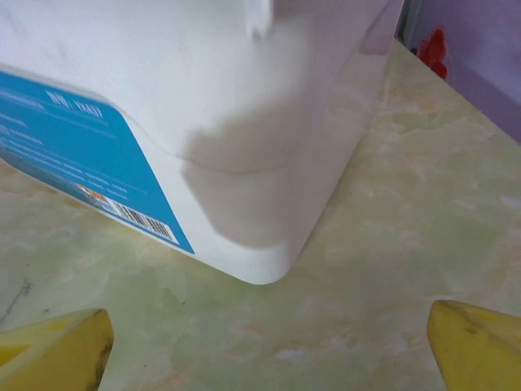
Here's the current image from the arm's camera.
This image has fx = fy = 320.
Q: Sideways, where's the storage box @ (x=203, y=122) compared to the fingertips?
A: The left/right displacement of the storage box @ (x=203, y=122) relative to the tool tip is 1.7 centimeters to the left.
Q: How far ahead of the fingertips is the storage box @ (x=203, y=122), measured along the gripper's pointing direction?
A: In the pointing direction, the distance still to close between the jaws and the storage box @ (x=203, y=122) is 1.3 centimeters.
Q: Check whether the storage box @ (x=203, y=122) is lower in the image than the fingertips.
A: No.
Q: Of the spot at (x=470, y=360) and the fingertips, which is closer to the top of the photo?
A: The fingertips are closer to the top edge than the spot at (x=470, y=360).
